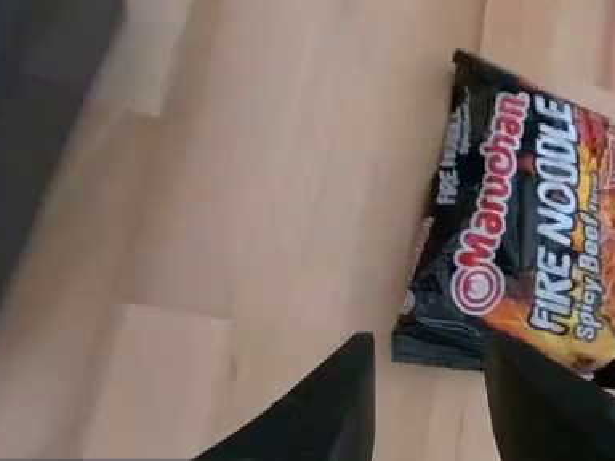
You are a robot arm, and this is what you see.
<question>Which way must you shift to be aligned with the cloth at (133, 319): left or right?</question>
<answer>Not in frame.</answer>
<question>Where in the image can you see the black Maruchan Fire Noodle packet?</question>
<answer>(551, 234)</answer>
